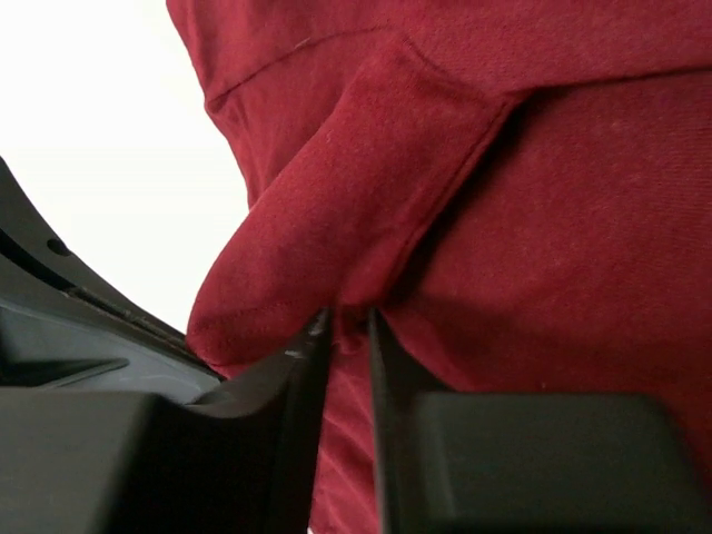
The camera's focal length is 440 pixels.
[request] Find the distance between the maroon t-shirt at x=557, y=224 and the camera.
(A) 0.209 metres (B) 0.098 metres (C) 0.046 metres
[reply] (B)
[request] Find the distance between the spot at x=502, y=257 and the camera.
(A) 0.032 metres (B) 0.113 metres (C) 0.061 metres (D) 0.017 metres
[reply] (B)
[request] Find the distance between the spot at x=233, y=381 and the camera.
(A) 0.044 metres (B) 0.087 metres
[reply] (B)
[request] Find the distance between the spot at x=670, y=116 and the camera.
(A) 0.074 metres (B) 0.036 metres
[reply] (A)
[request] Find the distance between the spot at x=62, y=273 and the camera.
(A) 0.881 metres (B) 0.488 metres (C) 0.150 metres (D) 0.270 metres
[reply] (C)
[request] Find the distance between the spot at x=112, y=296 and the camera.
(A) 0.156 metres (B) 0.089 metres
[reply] (A)
